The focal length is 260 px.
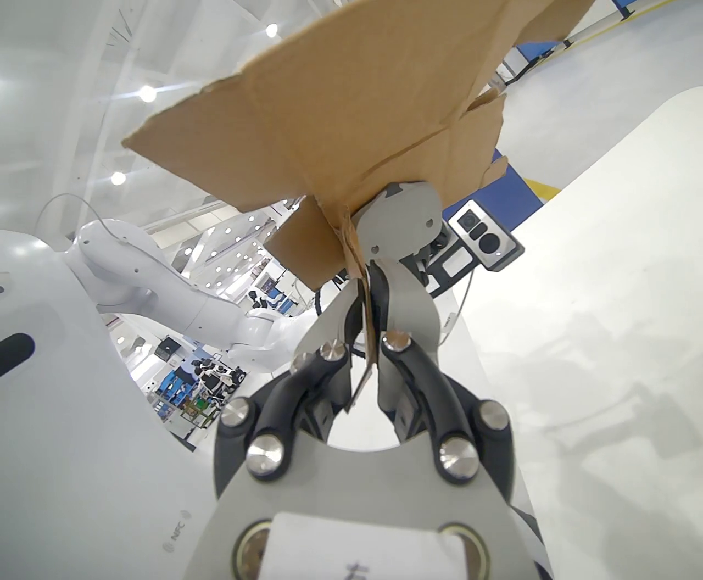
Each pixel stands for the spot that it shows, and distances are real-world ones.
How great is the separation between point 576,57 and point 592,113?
7.068 feet

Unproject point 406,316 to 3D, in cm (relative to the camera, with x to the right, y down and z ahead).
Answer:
(1.8, 1.4, 10.0)

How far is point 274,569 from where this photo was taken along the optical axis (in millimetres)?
42

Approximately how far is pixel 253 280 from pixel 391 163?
5872 mm

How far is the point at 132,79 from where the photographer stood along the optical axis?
322.7cm

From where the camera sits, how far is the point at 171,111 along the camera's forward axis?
2.72 inches

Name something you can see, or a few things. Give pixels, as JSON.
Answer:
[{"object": "wide panel", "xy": [340, 110]}]

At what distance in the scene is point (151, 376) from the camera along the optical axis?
191.94 inches

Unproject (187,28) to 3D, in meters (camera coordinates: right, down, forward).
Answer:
(-2.424, -3.508, 3.347)

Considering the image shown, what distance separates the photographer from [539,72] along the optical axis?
165.88 inches

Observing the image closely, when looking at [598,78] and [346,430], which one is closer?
[346,430]

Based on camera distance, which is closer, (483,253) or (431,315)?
(431,315)

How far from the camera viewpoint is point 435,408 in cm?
6.7

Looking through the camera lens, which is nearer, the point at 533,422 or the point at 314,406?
the point at 314,406

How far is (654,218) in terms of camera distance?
345mm

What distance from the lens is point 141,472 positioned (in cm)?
25.3

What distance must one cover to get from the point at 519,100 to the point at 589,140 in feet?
9.235

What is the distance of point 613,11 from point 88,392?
5.792 meters
